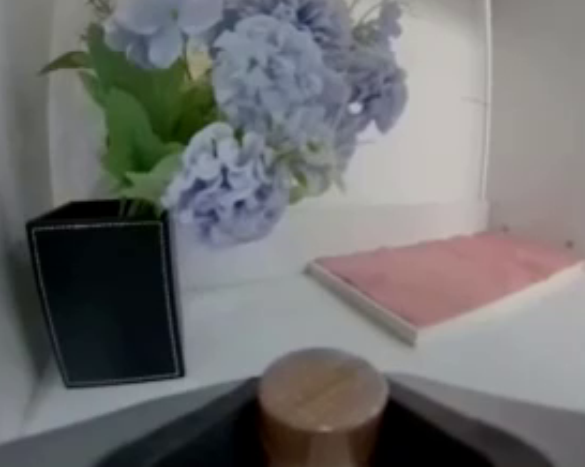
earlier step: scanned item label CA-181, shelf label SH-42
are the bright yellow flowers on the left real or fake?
the flowers on the left aren't bright yellow, they're a pale bluish purple.

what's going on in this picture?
a bunch of flowers stands in a black container on a white surface, with a flat pink-topped panel to the right and a round brown object close to the camera.

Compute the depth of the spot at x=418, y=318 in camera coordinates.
29.6 cm.

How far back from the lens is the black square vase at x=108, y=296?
19.2 cm.

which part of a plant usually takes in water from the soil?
the roots

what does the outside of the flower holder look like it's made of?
leather or faux leather

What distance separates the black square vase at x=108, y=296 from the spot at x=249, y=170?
15.2 cm.

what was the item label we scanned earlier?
the item label scanned earlier was CA-181.

